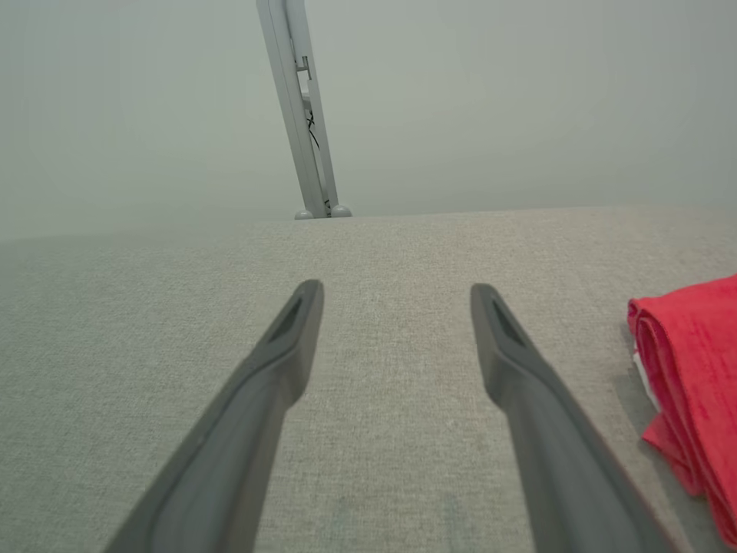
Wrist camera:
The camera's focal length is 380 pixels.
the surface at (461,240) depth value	14 inches
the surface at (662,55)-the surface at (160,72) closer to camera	The surface at (662,55)
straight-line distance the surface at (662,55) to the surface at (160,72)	31 inches
